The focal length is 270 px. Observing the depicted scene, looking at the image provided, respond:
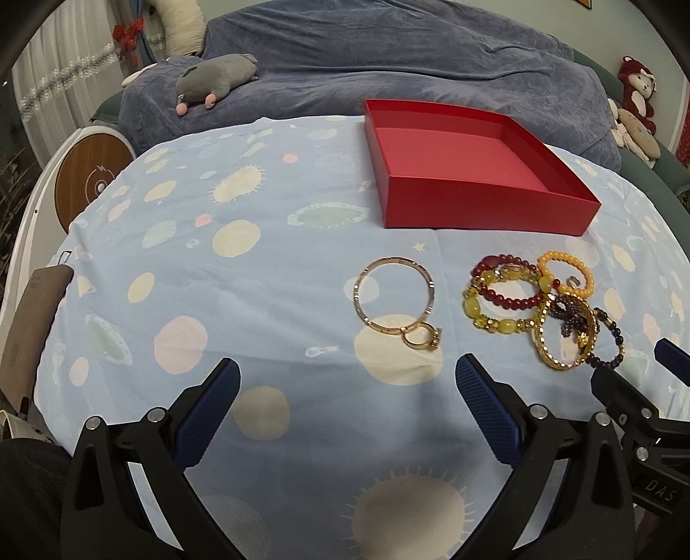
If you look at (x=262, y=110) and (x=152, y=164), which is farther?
(x=262, y=110)

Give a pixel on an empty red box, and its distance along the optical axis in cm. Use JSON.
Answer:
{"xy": [482, 202], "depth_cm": 19.1}

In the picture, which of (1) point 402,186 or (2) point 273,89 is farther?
(2) point 273,89

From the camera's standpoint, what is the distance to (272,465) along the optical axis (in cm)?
11.3

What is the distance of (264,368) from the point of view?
0.487 feet

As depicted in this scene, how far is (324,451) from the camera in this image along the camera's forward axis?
0.119 metres

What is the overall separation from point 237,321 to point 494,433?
0.161 m

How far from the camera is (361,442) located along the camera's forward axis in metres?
0.122

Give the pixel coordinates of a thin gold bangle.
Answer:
(394,297)

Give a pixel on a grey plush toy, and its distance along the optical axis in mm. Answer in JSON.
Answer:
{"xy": [214, 82], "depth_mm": 705}

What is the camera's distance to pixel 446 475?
0.347 ft

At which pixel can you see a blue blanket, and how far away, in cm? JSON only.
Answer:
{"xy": [389, 64], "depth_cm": 88.4}

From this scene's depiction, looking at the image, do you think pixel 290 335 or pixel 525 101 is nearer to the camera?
pixel 290 335

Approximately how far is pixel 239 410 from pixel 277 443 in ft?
0.096

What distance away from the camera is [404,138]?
33.0 centimetres

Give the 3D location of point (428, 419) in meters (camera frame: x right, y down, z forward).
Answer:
(0.046, 0.077, 0.127)

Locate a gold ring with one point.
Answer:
(424,336)

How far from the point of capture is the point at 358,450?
0.119 m

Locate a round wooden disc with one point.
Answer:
(91,182)

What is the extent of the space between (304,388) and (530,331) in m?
0.158

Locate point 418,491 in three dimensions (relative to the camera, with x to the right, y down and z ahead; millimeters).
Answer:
(38, 110, 102)

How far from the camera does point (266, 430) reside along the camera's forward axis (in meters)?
0.126

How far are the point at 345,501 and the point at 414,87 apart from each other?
3.334 ft
